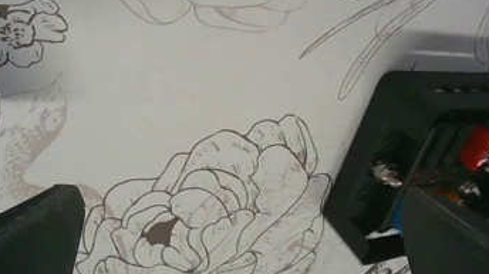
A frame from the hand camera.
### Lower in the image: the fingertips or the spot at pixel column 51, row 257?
The spot at pixel column 51, row 257

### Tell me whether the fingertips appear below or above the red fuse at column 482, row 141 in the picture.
Below

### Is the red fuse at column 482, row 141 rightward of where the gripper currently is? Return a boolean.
True

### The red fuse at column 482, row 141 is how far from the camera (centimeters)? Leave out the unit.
25.0

